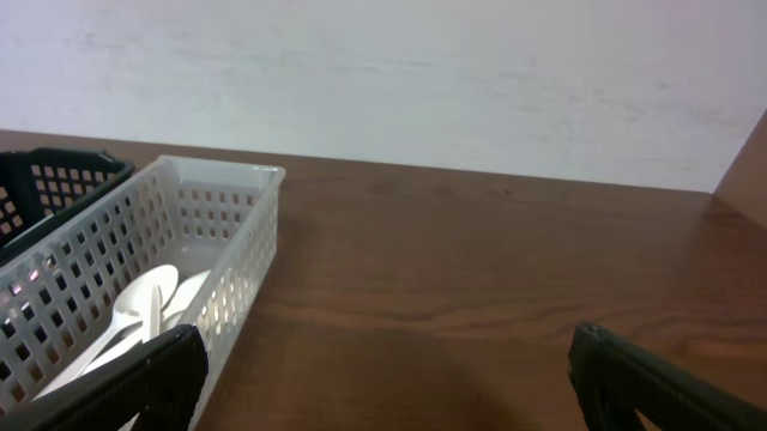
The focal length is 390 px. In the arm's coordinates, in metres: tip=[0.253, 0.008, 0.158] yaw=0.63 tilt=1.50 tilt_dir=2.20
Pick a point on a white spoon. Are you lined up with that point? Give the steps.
White spoon: pixel (161, 277)
Where the gripper would land if lowered straight down: below the image
Error right in the image ≈ -0.179 m
Error up in the image ≈ 0.195 m
Image right, in the arm's axes = (cos(yaw), sin(yaw)) = (cos(0.63), sin(0.63)) = (0.808, 0.589)
Image up, in the arm's axes = (-sin(yaw), cos(yaw)) = (-0.589, 0.808)
Move = error right · image right + error up · image up = -0.179 · (0.808, 0.589) + 0.195 · (-0.589, 0.808) = (-0.259, 0.052) m
New position = tip + move = (0.253, 0.008) + (-0.259, 0.052) = (-0.006, 0.060) m
Distance to move = √((-0.259)² + 0.052²) = 0.264 m
Lined up (within 0.02 m)? 0.264 ≥ 0.02, so no
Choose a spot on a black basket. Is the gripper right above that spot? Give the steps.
Black basket: pixel (54, 180)
Where the gripper would land if lowered straight down: below the image
Error right in the image ≈ -0.304 m
Error up in the image ≈ 0.264 m
Image right, in the arm's axes = (cos(yaw), sin(yaw)) = (cos(0.63), sin(0.63)) = (0.808, 0.589)
Image up, in the arm's axes = (-sin(yaw), cos(yaw)) = (-0.589, 0.808)
Move = error right · image right + error up · image up = -0.304 · (0.808, 0.589) + 0.264 · (-0.589, 0.808) = (-0.401, 0.034) m
New position = tip + move = (0.253, 0.008) + (-0.401, 0.034) = (-0.148, 0.042) m
Distance to move = √((-0.401)² + 0.034²) = 0.402 m
Lined up (within 0.02 m)? 0.402 ≥ 0.02, so no
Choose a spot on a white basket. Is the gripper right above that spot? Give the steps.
White basket: pixel (187, 217)
Where the gripper would land if lowered straight down: below the image
Error right in the image ≈ -0.185 m
Error up in the image ≈ 0.265 m
Image right, in the arm's axes = (cos(yaw), sin(yaw)) = (cos(0.63), sin(0.63)) = (0.808, 0.589)
Image up, in the arm's axes = (-sin(yaw), cos(yaw)) = (-0.589, 0.808)
Move = error right · image right + error up · image up = -0.185 · (0.808, 0.589) + 0.265 · (-0.589, 0.808) = (-0.306, 0.105) m
New position = tip + move = (0.253, 0.008) + (-0.306, 0.105) = (-0.053, 0.113) m
Distance to move = √((-0.306)² + 0.105²) = 0.324 m
Lined up (within 0.02 m)? 0.324 ≥ 0.02, so no
